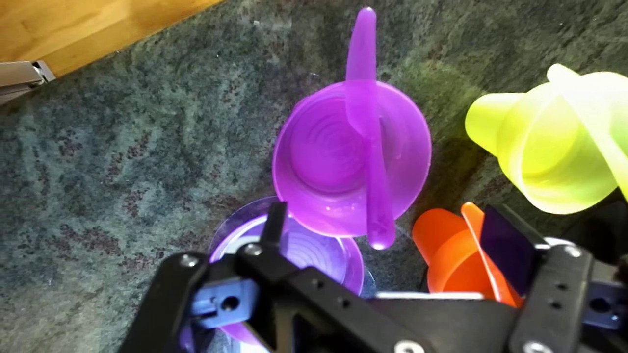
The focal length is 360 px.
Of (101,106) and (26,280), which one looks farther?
(26,280)

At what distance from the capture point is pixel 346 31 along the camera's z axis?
13.88 inches

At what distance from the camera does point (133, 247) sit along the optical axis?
15.19 inches

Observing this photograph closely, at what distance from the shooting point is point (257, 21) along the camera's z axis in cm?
33.4

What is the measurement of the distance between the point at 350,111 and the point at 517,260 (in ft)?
0.47

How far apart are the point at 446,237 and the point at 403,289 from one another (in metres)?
0.15

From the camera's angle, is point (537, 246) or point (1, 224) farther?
point (1, 224)

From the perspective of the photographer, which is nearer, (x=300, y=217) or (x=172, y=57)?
(x=300, y=217)

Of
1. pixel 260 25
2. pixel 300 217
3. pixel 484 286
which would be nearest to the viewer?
pixel 300 217

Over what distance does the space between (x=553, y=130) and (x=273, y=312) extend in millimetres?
345

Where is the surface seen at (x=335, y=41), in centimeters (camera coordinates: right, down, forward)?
(1.9, -13.4, 35.4)

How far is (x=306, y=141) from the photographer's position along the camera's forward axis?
29.1cm

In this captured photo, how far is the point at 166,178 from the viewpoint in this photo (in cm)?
36.7

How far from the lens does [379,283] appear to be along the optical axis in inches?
18.46

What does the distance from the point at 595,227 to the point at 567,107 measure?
0.26 m

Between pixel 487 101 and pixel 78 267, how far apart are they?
468mm

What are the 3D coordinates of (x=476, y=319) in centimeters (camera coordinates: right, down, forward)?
(3.9, 3.4, 8.8)

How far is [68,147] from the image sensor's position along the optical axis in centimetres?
33.9

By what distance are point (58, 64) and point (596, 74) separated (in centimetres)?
133.4

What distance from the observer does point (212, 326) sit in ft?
0.37

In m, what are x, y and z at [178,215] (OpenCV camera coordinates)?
(-0.147, 0.040, 0.383)

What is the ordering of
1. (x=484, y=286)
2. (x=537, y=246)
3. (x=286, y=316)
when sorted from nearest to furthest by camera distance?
1. (x=286, y=316)
2. (x=537, y=246)
3. (x=484, y=286)

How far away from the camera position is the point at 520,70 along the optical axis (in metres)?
0.40
